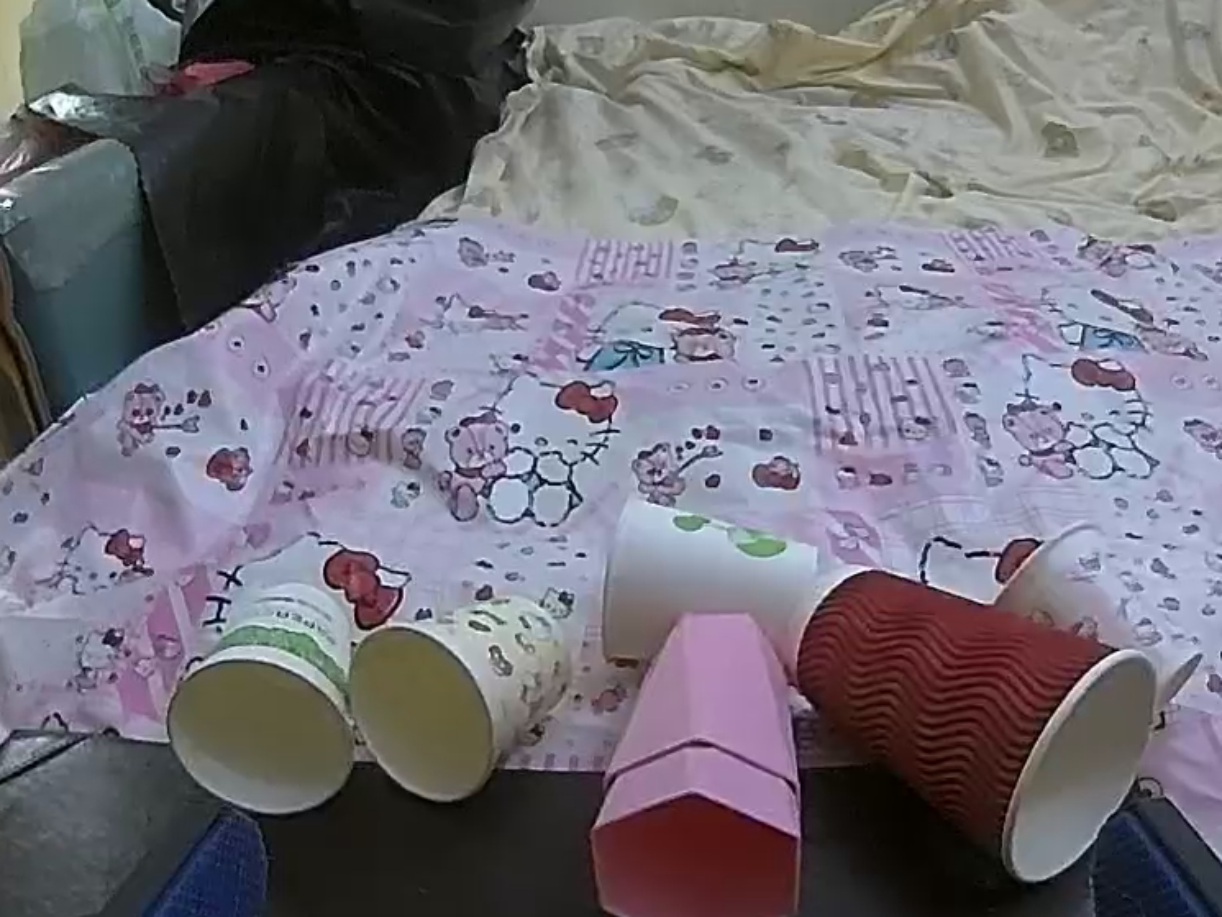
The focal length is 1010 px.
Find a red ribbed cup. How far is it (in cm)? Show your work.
Location: (942, 686)
Edges: (889, 768), (978, 603)
Size in the image = sqrt((978 - 889)^2 + (768 - 603)^2) = 187 px
Real size: about 6.5 cm
Distance from the camera = focal length * real size / size in the image = 1010 * 6.5 / 187 = 35.1 cm
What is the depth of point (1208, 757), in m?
0.352
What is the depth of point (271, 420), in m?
0.598
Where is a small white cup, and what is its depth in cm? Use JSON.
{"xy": [450, 693], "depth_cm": 35.1}
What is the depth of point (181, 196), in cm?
68.0
